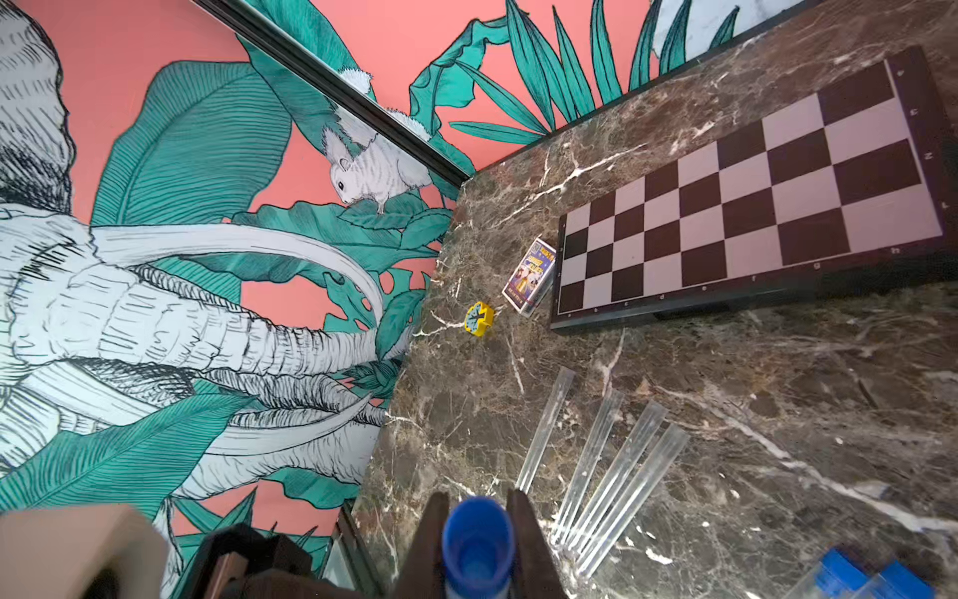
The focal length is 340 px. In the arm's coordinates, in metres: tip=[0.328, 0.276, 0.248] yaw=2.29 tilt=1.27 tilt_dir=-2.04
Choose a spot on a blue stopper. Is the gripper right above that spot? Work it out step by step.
Blue stopper: pixel (477, 533)
Going straight down, the gripper lands at: (755, 541)
Gap right in the picture ≈ 0.013 m (as if seen from straight overhead; perspective puts the point's pixel left of the landing spot)
Gap up in the picture ≈ -0.010 m (as if seen from straight overhead; perspective puts the point's pixel above the landing spot)
Picture right, in the arm's axes = (cos(yaw), sin(yaw)) = (cos(2.29), sin(2.29)) = (-0.659, 0.752)
Picture up, in the arm's axes = (-sin(yaw), cos(yaw)) = (-0.752, -0.659)
Move = gap right × picture right + gap up × picture up = 0.013 × (-0.659, 0.752) + (-0.010) × (-0.752, -0.659) = (-0.001, 0.016) m
New position = tip + move = (0.328, 0.276) + (-0.001, 0.016) = (0.327, 0.292) m
Distance to move = √((-0.001)² + 0.016²) = 0.016 m
Lined up (within 0.02 m)? 0.016 < 0.02, so yes
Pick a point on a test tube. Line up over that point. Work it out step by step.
Test tube: pixel (663, 454)
Going straight down, the gripper lands at: (755, 541)
Gap right in the picture ≈ -0.038 m
Gap up in the picture ≈ 0.055 m
Picture right, in the arm's axes = (cos(yaw), sin(yaw)) = (cos(2.29), sin(2.29)) = (-0.659, 0.752)
Picture up, in the arm's axes = (-sin(yaw), cos(yaw)) = (-0.752, -0.659)
Move = gap right × picture right + gap up × picture up = -0.038 × (-0.659, 0.752) + 0.055 × (-0.752, -0.659) = (-0.016, -0.065) m
New position = tip + move = (0.328, 0.276) + (-0.016, -0.065) = (0.312, 0.211) m
Distance to move = √((-0.016)² + (-0.065)²) = 0.067 m
Lined up to begin with (within 0.02 m)? 0.067 ≥ 0.02, so no
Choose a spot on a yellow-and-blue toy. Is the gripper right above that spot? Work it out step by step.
Yellow-and-blue toy: pixel (480, 315)
Going straight down, the gripper lands at: (755, 541)
Gap right in the picture ≈ -0.244 m
Gap up in the picture ≈ 0.281 m
Picture right, in the arm's axes = (cos(yaw), sin(yaw)) = (cos(2.29), sin(2.29)) = (-0.659, 0.752)
Picture up, in the arm's axes = (-sin(yaw), cos(yaw)) = (-0.752, -0.659)
Move = gap right × picture right + gap up × picture up = -0.244 × (-0.659, 0.752) + 0.281 × (-0.752, -0.659) = (-0.051, -0.369) m
New position = tip + move = (0.328, 0.276) + (-0.051, -0.369) = (0.277, -0.093) m
Distance to move = √((-0.051)² + (-0.369)²) = 0.373 m
Lined up (within 0.02 m)? 0.373 ≥ 0.02, so no
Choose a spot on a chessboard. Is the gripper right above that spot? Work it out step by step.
Chessboard: pixel (810, 206)
Going straight down, the gripper lands at: (755, 541)
Gap right in the picture ≈ 0.113 m
Gap up in the picture ≈ 0.173 m
Picture right, in the arm's axes = (cos(yaw), sin(yaw)) = (cos(2.29), sin(2.29)) = (-0.659, 0.752)
Picture up, in the arm's axes = (-sin(yaw), cos(yaw)) = (-0.752, -0.659)
Move = gap right × picture right + gap up × picture up = 0.113 × (-0.659, 0.752) + 0.173 × (-0.752, -0.659) = (-0.205, -0.029) m
New position = tip + move = (0.328, 0.276) + (-0.205, -0.029) = (0.123, 0.247) m
Distance to move = √((-0.205)² + (-0.029)²) = 0.207 m
Lined up (within 0.02 m)? 0.207 ≥ 0.02, so no
